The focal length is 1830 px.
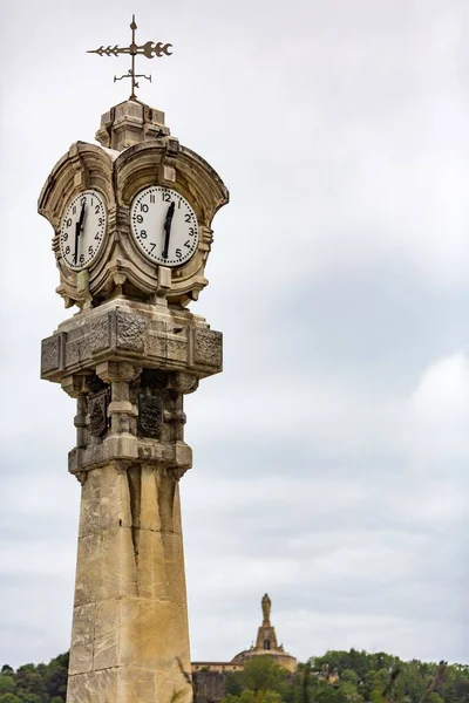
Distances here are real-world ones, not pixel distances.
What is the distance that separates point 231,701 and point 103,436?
3.94m

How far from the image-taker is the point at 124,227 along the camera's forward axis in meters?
23.9

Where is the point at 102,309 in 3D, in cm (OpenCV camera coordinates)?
(-172, -54, 2389)

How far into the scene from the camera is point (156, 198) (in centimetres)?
2431

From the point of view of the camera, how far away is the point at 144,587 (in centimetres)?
2323

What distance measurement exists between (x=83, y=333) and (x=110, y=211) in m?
1.64

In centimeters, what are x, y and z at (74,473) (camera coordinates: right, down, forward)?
(-212, 162, 2431)

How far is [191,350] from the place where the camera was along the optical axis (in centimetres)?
2419

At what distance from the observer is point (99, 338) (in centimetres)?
2366

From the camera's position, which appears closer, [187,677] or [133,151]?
[187,677]

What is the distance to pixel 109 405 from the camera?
77.9 feet

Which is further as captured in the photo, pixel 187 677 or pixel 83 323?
pixel 83 323

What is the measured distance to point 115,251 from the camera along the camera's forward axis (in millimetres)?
23875

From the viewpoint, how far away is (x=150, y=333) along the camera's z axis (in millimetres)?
23781

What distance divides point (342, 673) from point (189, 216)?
34833mm

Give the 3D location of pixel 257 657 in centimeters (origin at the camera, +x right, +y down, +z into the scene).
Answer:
(23, 309, 1848)

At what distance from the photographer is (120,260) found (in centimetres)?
2381

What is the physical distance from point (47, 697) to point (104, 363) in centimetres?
4337

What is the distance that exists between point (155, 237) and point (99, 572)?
4464mm

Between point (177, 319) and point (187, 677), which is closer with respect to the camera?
point (187, 677)

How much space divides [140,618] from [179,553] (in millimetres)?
1133
